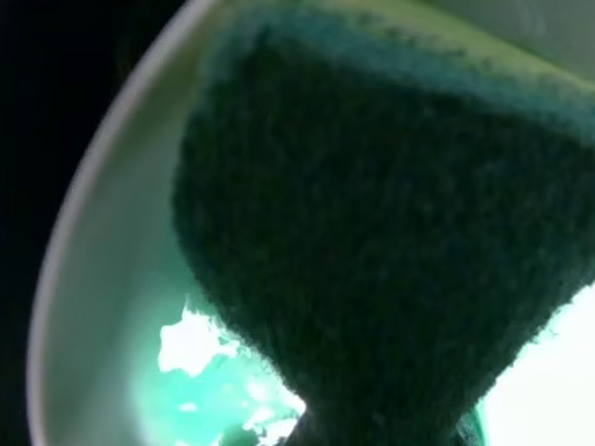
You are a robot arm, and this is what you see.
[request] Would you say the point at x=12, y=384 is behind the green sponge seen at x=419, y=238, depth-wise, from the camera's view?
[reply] Yes
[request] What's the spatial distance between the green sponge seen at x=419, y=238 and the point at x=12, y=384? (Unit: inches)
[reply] Best guess: 3.4 in.
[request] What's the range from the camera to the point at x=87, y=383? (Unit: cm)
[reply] About 10.8 cm.
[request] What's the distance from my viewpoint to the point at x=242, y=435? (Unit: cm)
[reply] That's 10.8 cm.
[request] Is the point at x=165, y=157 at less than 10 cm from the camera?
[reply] Yes
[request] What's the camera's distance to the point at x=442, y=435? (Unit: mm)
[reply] Estimated at 68 mm.
